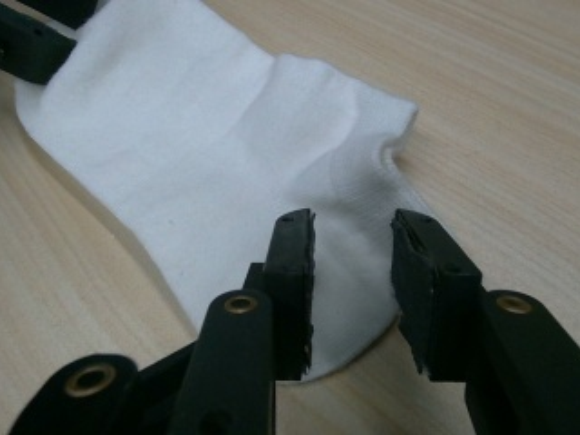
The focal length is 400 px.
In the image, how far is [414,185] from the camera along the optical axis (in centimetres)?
12.6

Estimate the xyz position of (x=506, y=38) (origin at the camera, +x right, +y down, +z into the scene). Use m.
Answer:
(0.086, -0.071, 0.149)

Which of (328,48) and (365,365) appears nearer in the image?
(365,365)

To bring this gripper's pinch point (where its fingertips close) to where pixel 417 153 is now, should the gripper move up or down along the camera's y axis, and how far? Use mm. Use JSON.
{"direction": "up", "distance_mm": 28}

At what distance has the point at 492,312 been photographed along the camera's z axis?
0.206ft

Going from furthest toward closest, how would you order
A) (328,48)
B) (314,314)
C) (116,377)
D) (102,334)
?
(328,48), (102,334), (314,314), (116,377)

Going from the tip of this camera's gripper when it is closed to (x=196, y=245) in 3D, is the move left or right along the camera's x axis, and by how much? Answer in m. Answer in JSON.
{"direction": "left", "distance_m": 0.042}

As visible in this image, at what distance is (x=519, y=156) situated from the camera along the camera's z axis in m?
0.125

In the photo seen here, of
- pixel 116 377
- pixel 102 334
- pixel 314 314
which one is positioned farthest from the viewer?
pixel 102 334

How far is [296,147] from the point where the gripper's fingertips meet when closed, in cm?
3.1

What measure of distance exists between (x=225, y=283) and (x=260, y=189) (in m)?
0.029

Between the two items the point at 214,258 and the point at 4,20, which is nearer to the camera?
the point at 214,258

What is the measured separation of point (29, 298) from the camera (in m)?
0.129

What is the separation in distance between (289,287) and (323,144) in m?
0.055

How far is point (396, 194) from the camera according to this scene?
99 mm

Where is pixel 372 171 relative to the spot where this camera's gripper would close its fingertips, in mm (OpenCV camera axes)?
(4, -18, -12)

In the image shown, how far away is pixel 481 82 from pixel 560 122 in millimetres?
31

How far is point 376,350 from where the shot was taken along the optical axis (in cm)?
10.6

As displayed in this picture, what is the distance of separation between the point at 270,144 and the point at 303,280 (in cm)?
6.1

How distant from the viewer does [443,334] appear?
0.069 m

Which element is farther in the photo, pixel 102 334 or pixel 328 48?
pixel 328 48

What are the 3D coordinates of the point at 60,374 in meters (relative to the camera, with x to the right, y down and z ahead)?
(-0.033, 0.023, 0.059)

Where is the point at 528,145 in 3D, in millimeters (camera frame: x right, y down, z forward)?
(80, -24, 126)

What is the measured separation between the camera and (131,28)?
0.163m

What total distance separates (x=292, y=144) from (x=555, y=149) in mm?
87

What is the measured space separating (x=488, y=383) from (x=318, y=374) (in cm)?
5.2

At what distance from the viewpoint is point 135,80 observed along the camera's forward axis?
0.154m
